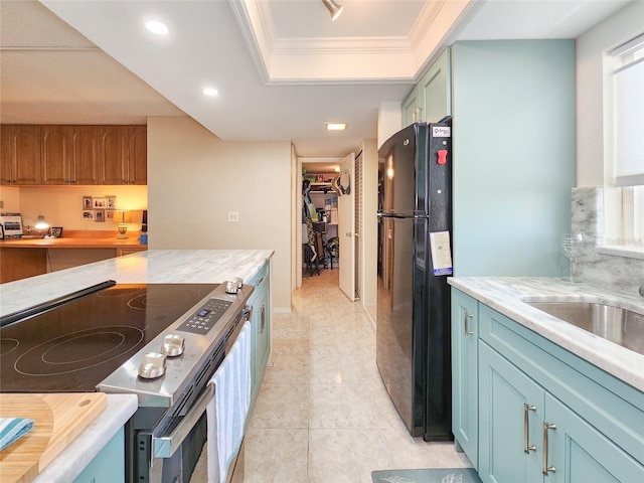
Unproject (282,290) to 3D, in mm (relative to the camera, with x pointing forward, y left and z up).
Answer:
(3748, 496, -609)

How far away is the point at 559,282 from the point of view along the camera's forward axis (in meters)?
1.46

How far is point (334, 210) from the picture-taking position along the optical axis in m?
7.40

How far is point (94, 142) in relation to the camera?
3688 millimetres

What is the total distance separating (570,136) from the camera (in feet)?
5.05

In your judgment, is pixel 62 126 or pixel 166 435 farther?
pixel 62 126

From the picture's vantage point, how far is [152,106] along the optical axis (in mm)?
3119

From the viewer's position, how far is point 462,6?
1354mm

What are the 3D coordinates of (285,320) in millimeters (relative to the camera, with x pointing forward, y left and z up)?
(3502, 429, -922)

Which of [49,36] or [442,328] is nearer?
[442,328]

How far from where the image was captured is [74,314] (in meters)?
0.97

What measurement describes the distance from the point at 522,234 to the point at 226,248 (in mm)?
3060

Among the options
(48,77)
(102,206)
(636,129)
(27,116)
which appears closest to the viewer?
(636,129)

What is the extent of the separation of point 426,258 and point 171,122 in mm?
3346

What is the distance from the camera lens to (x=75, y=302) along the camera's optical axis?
109 centimetres

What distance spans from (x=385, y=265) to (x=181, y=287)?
123 cm

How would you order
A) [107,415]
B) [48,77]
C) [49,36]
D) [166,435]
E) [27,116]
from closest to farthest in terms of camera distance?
[107,415] → [166,435] → [49,36] → [48,77] → [27,116]

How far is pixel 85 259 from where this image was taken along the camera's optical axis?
13.3ft

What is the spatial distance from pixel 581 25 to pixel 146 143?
13.4 ft

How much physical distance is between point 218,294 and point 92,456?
2.68ft

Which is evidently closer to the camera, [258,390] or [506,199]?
[506,199]

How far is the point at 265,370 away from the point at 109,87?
9.13 ft

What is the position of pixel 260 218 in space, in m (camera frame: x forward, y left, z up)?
(3.68, 0.76, 0.28)
